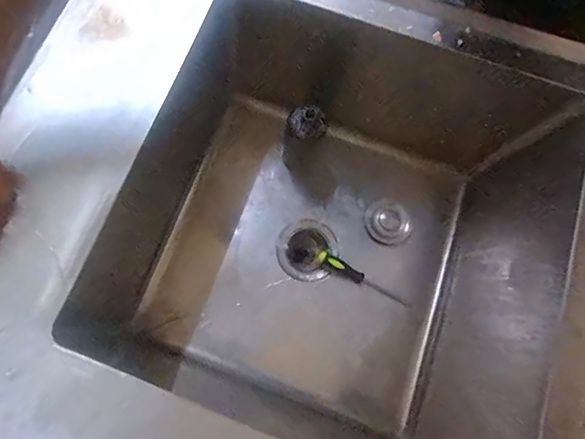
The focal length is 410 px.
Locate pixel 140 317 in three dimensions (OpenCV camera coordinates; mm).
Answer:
(-254, 164, 667)

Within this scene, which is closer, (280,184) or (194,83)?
(194,83)

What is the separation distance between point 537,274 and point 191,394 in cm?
53.9

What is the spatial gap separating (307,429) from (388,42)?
64.2 centimetres

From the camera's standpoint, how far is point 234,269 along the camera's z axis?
2.446 feet

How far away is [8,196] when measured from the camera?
41.9 cm

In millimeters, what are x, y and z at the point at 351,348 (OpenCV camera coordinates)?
(99, 224, 739)

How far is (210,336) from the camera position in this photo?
700 mm

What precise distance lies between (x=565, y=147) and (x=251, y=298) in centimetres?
52.7

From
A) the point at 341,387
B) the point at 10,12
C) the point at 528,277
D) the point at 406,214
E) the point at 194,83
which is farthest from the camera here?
the point at 406,214

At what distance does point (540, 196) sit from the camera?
2.062ft

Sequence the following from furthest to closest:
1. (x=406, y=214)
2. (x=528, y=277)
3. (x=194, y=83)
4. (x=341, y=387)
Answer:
1. (x=406, y=214)
2. (x=341, y=387)
3. (x=528, y=277)
4. (x=194, y=83)

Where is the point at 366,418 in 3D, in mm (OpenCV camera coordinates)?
(111, 306, 664)

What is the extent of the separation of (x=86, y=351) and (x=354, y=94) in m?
0.62

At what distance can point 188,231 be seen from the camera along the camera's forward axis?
736 mm

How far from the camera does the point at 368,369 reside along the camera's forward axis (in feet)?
2.36

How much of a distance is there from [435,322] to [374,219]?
20.3cm

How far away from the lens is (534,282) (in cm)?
61.1

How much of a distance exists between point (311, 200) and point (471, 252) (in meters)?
0.29

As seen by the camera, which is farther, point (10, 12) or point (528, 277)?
point (528, 277)

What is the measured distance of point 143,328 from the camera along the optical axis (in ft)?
2.18

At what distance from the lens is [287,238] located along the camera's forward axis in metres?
0.77

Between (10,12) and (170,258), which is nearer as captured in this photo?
(10,12)
